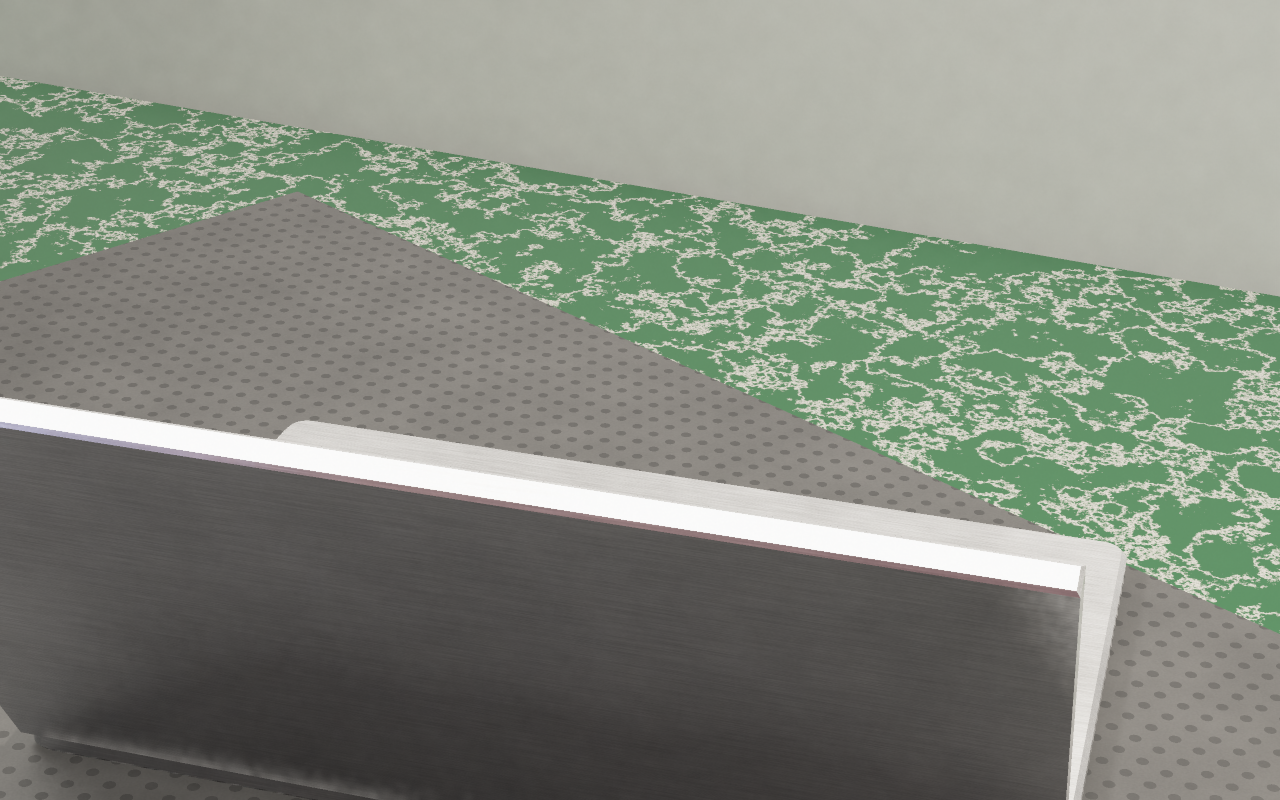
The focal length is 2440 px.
Compared with the laptop at x=525, y=624, is the spot at pixel x=545, y=11 closer to the camera?
no
From where the camera stands, is the spot at pixel x=860, y=155 or the spot at pixel x=17, y=460 closer? Tell me briefly.
The spot at pixel x=17, y=460, it seems.
For this image, determine the depth of the spot at pixel x=570, y=233. Report lengths in centimeters. Roughly is fine. Tell me briefly.
I'd say 317 cm.
Guess how far the spot at pixel x=1068, y=567 is from the lens. Report lengths in centimeters. Roughly is fine. Tell me briefly.
I'd estimate 52 cm.
Looking at this photo, what's the depth of the spot at pixel x=303, y=475? Report lengths in centimeters. Roughly is fine. Tell me briefly.
I'd say 55 cm.
